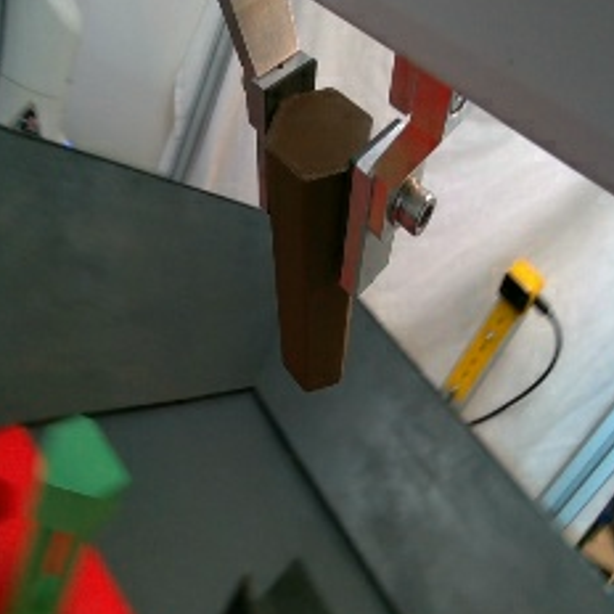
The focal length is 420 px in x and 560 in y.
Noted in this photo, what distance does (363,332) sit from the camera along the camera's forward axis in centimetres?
65.1

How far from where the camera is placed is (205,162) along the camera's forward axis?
3.370ft

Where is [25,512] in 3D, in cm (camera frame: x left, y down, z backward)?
(20.1, 11.0, -28.4)

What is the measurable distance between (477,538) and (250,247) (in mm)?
427

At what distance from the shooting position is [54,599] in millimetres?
243

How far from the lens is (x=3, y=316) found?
0.366 metres

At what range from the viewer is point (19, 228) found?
0.379 metres

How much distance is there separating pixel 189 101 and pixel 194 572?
86.8cm

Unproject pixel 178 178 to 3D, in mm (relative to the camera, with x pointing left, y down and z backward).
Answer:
(331, -247, -1056)

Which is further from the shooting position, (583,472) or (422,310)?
(422,310)

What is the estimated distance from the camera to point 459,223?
0.716 m

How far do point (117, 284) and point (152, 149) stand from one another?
0.671 m

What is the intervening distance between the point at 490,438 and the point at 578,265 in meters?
0.228

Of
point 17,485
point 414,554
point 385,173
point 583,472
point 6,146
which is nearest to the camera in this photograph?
point 385,173

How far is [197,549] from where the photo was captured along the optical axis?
1.322 ft

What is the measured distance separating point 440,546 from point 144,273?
438 mm

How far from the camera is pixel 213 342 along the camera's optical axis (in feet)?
1.845

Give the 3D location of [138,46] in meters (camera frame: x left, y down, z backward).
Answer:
(0.372, -0.433, -0.902)

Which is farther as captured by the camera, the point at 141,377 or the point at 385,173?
the point at 141,377

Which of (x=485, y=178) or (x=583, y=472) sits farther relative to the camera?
(x=485, y=178)

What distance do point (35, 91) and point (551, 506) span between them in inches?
31.23

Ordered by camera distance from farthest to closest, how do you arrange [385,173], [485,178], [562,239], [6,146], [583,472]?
[485,178] > [562,239] > [583,472] > [6,146] > [385,173]

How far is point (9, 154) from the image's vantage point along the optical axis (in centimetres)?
37.5
